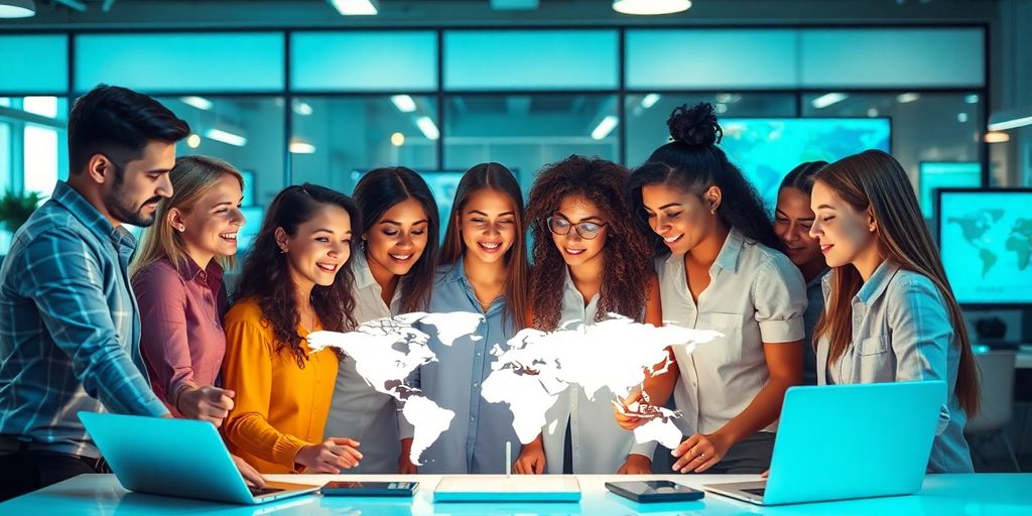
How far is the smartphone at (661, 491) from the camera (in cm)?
215.4
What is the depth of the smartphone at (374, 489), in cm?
218.0
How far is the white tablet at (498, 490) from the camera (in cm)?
220.7
